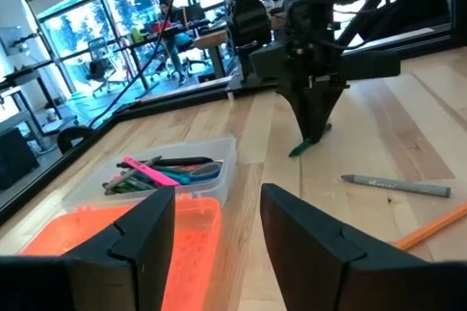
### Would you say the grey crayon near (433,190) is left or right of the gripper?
right

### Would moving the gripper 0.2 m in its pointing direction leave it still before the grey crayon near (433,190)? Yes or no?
no

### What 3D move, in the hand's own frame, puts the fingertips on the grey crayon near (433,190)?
0.199 m to the right, 0.071 m down, 0.141 m forward

